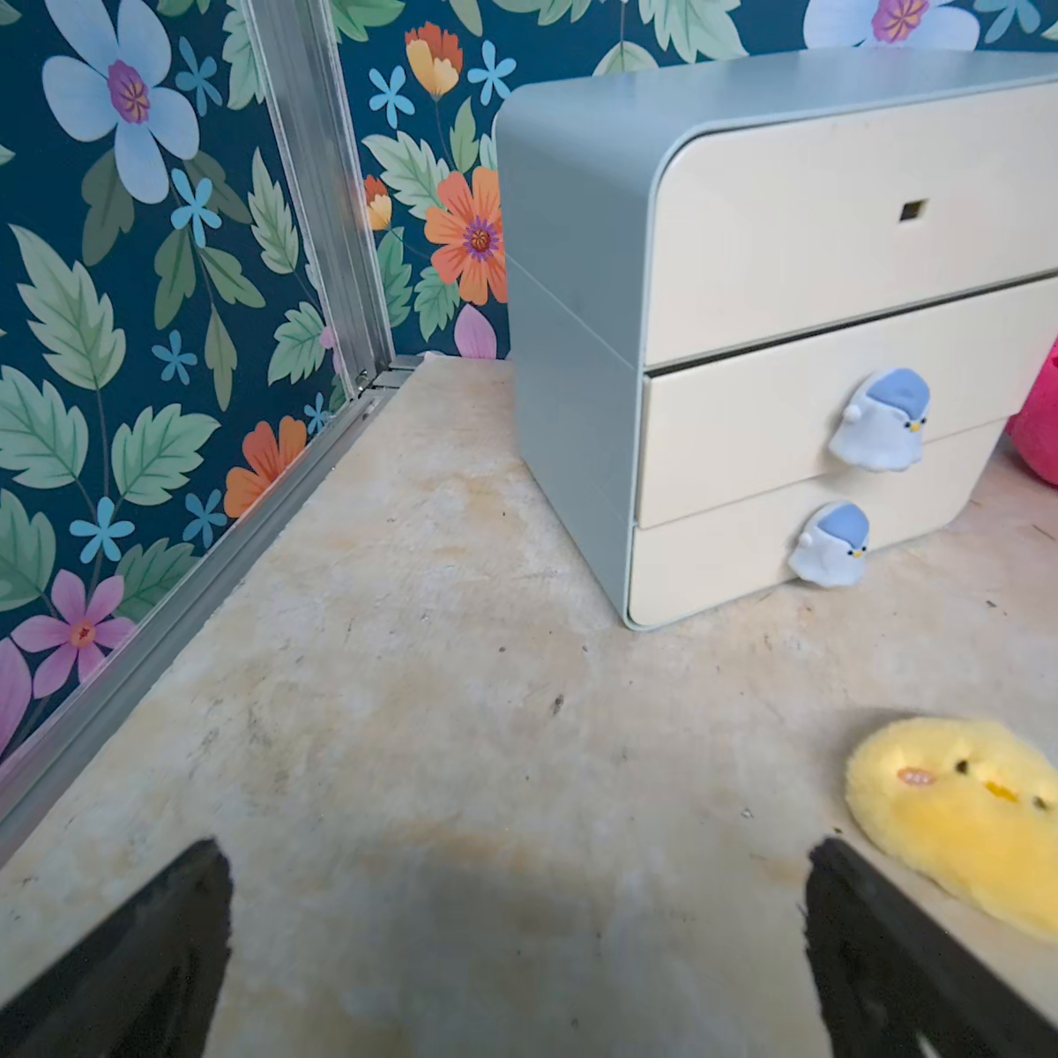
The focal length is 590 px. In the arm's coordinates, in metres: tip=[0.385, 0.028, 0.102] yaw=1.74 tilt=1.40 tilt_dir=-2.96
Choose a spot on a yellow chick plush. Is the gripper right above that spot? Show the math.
Yellow chick plush: at (992, 825)
Where the gripper would land: (557, 1052)
Gap right in the image ≈ 0.118 m
Gap up in the image ≈ 0.036 m
Image right, in the arm's axes = (cos(yaw), sin(yaw)) = (cos(1.74), sin(1.74)) = (-0.168, 0.986)
Image up, in the arm's axes = (-sin(yaw), cos(yaw)) = (-0.986, -0.168)
Move = gap right * image right + gap up * image up = 0.118 * (-0.168, 0.986) + 0.036 * (-0.986, -0.168) = (-0.055, 0.110) m
Target = tip + move = (0.385, 0.028) + (-0.055, 0.110) = (0.330, 0.138) m
Length of the move = sqrt((-0.055)^2 + 0.110^2) = 0.123 m
Lined up (within 0.02 m)? 0.123 >= 0.02, so no
